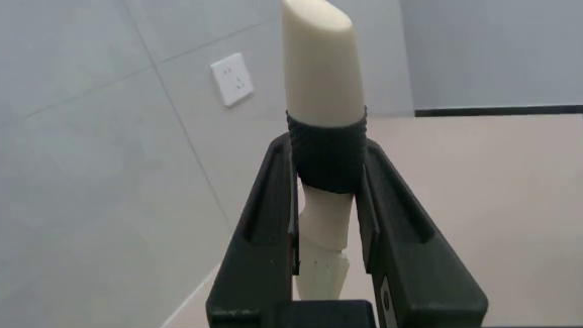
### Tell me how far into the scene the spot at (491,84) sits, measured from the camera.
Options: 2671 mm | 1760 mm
1760 mm

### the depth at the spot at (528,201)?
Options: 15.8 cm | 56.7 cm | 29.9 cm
56.7 cm

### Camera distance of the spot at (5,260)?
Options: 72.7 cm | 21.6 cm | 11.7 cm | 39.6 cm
39.6 cm

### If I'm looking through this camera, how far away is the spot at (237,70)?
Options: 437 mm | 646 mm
646 mm

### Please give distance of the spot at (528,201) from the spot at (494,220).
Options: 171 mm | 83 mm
83 mm

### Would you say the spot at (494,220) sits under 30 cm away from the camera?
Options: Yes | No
No

